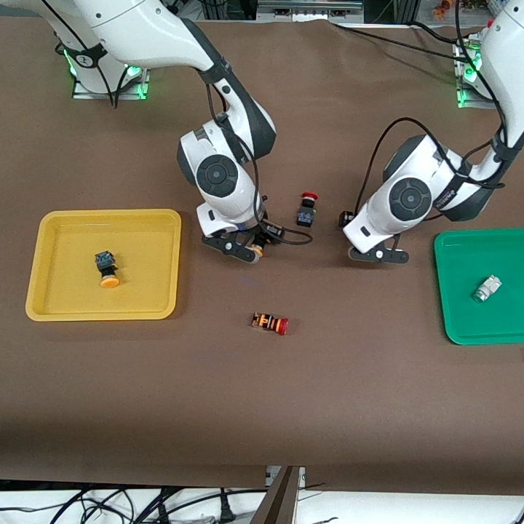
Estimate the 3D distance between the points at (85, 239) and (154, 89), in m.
0.447
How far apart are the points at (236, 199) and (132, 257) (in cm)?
43.4
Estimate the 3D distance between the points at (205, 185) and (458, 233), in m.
0.627
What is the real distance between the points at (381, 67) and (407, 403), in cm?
86.7
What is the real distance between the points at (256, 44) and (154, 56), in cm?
65.3
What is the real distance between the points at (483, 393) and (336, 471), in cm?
35.3
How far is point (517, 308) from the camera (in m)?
1.068
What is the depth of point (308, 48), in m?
1.291
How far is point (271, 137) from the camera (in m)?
0.848
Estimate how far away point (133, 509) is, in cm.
94.6
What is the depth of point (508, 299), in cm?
107.6
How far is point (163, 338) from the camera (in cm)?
105.1
